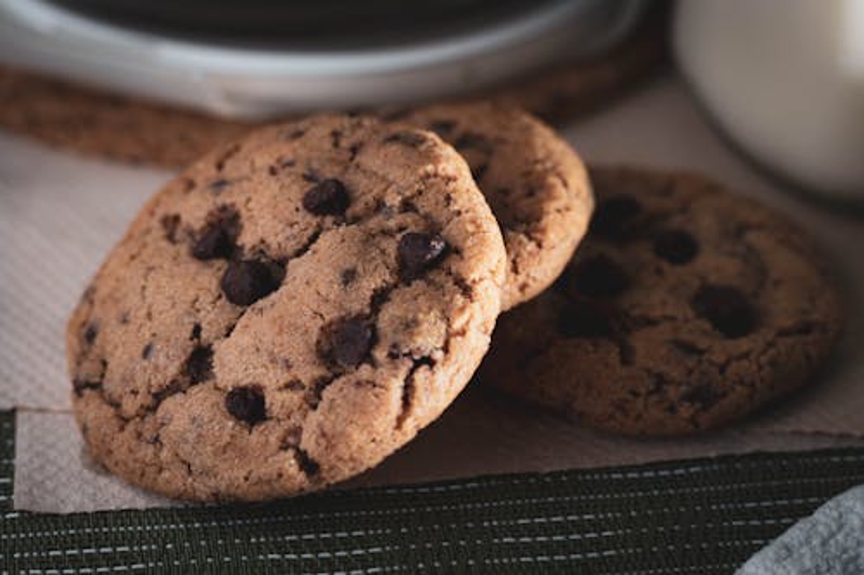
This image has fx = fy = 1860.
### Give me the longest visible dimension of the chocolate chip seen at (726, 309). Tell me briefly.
1.2 cm or so.

